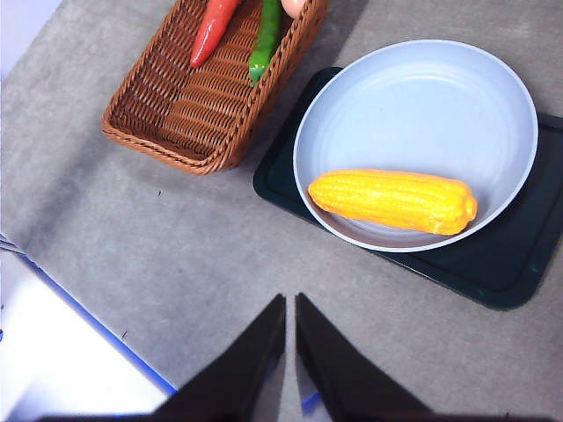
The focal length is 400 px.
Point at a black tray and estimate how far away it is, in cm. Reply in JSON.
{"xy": [495, 267], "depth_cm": 29.6}
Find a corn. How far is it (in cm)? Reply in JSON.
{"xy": [403, 200], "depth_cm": 29.8}
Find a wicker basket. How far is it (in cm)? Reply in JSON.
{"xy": [190, 118], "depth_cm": 46.9}
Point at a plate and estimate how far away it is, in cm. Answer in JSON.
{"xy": [438, 107], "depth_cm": 35.6}
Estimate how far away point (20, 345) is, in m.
0.457
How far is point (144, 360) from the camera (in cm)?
39.0
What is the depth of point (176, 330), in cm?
38.8
